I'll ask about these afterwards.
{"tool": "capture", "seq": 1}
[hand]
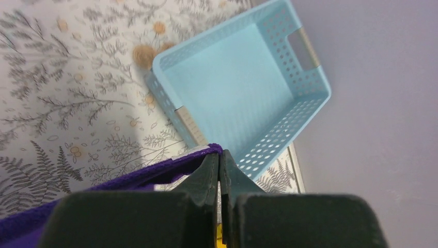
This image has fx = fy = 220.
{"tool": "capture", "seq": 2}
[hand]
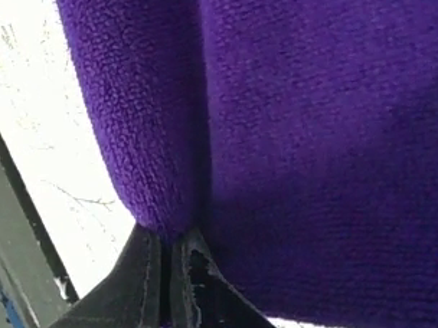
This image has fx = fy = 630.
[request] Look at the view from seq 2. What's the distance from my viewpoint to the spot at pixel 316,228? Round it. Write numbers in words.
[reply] twelve centimetres
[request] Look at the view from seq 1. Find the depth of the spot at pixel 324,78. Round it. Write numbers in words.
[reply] forty-three centimetres
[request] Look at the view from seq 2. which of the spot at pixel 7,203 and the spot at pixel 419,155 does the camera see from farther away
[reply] the spot at pixel 7,203
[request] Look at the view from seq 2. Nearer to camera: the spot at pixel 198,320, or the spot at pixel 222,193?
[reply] the spot at pixel 198,320
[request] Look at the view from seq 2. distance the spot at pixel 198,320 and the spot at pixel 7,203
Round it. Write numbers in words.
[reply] twenty-two centimetres
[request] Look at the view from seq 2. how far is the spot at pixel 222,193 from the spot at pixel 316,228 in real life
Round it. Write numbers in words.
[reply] two centimetres
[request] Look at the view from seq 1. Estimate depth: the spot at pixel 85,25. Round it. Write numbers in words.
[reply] thirty centimetres
